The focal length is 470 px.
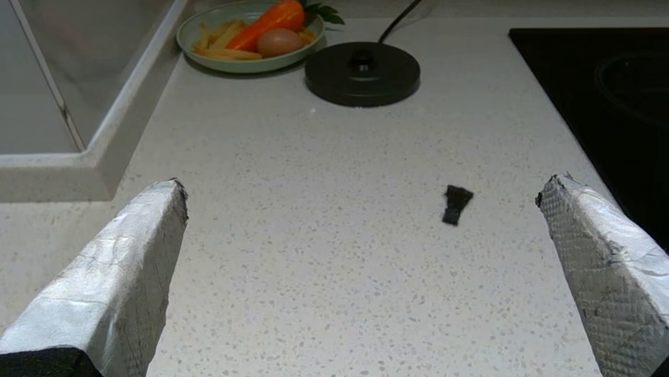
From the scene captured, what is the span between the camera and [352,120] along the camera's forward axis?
51.4cm

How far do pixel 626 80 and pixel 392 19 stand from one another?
31.5cm

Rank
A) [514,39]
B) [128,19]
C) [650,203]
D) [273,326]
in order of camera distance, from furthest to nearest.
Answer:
[514,39] → [128,19] → [650,203] → [273,326]

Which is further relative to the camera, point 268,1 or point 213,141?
point 268,1

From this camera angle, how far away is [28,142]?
1.294ft

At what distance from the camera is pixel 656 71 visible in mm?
581

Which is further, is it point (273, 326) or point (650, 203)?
point (650, 203)

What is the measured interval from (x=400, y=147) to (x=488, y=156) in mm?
86

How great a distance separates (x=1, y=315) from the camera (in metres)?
0.330

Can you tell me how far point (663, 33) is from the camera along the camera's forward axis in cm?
65.6

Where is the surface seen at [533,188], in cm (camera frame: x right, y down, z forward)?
(18.2, 0.0, 43.4)

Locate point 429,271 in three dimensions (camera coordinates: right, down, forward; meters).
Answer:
(0.074, 0.064, 0.364)

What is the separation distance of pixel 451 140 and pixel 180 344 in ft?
1.062

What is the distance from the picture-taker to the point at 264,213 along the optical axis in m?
0.409

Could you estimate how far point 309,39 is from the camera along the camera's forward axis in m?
0.623

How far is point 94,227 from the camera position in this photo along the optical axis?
39.5cm

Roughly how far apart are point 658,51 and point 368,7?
0.387 metres

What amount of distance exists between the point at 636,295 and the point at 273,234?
0.321 metres

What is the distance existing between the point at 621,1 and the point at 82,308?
840 mm

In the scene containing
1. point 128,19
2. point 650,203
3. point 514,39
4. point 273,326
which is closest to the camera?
point 273,326

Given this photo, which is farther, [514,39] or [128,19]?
[514,39]

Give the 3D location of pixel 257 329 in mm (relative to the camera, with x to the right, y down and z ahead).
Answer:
(-54, 99, 324)

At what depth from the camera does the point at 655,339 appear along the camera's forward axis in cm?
8.1
